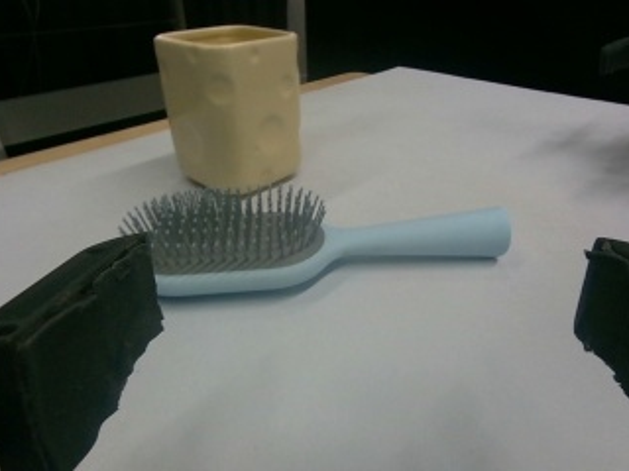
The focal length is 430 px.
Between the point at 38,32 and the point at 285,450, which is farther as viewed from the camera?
the point at 38,32

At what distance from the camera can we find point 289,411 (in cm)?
17.9

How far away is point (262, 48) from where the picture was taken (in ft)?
0.944

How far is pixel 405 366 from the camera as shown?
0.647 feet

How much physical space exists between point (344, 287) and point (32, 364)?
19.5 cm

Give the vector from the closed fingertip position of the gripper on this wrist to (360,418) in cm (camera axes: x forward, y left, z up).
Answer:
(6.2, -0.6, -6.8)

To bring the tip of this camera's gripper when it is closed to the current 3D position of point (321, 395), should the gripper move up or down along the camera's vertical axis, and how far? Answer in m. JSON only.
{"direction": "down", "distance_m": 0.062}

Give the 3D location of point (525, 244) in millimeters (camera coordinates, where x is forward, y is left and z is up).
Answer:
(279, -141, -6)

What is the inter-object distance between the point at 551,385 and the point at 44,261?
0.952 ft

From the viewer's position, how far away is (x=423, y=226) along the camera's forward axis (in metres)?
0.255

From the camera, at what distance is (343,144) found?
0.433 metres

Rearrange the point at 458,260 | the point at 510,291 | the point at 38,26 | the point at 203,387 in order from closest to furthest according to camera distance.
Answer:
1. the point at 203,387
2. the point at 510,291
3. the point at 458,260
4. the point at 38,26

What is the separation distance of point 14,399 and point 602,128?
22.02 inches

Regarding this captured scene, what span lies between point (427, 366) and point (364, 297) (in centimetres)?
5.5

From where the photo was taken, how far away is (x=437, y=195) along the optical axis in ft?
1.111

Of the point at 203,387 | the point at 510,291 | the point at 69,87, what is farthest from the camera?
the point at 69,87

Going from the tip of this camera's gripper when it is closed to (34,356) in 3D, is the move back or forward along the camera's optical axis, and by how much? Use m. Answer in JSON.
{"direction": "back", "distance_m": 0.054}

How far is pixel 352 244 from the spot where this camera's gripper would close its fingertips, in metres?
0.138

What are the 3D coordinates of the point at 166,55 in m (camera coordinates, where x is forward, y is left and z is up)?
(0.299, 0.103, 0.125)

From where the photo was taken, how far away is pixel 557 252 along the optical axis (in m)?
0.271

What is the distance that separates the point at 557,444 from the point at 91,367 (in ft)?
0.568

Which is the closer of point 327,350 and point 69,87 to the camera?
point 327,350

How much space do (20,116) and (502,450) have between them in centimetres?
180.9

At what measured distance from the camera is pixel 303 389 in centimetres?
18.8

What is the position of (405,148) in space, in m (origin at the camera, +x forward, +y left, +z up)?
(0.422, -0.091, 0.087)

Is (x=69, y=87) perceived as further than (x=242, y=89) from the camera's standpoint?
Yes

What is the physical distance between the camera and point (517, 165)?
0.385 meters
